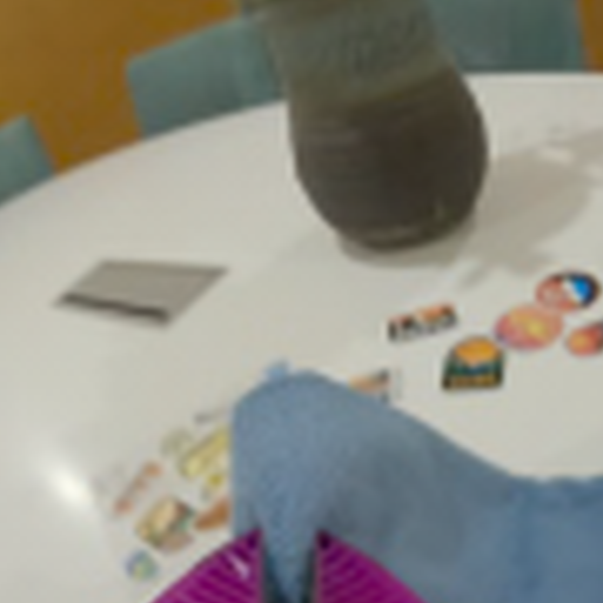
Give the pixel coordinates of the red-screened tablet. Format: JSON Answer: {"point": null}
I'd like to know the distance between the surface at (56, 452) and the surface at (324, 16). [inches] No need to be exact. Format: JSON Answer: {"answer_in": 19}
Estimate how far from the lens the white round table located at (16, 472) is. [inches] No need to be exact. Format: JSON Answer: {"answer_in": 21}
